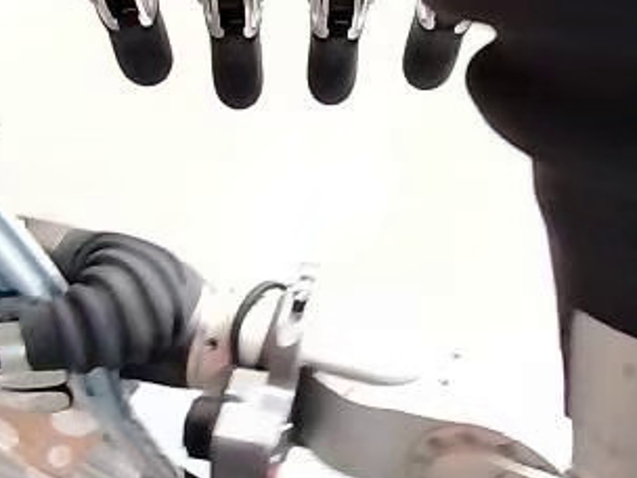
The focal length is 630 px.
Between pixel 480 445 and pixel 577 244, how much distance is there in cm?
14.5

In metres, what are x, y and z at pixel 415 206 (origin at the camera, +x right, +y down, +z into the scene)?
(0.276, -0.092, 1.805)

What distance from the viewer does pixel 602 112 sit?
0.246ft

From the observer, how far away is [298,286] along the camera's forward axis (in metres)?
0.26

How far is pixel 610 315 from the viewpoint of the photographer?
0.349ft

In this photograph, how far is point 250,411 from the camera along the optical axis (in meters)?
0.23

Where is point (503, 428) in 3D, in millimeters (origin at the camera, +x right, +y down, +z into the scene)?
(65, 66, 222)

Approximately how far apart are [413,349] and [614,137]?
18.3 cm

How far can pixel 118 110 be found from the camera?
65.44 inches

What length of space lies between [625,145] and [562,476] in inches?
6.76

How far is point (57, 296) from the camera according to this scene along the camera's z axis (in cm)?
23.6

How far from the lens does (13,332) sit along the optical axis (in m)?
0.23

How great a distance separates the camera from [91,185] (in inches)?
67.20

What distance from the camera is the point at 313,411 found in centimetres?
24.3

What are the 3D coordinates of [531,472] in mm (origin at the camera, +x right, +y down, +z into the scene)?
(72, 80, 216)
